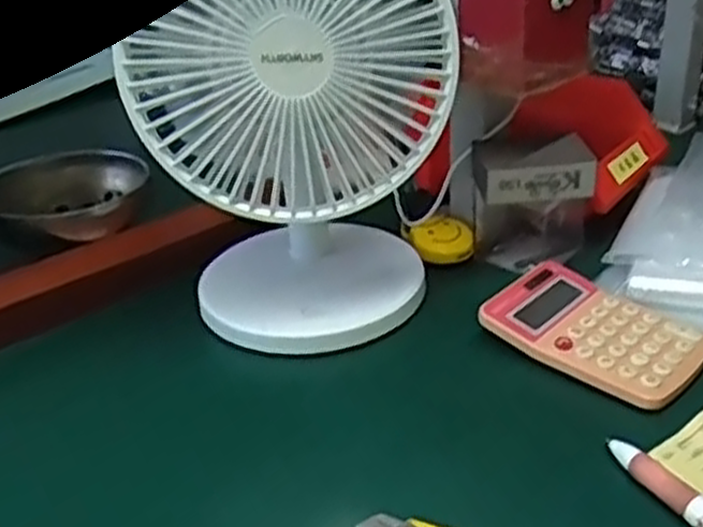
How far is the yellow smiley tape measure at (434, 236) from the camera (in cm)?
57.3
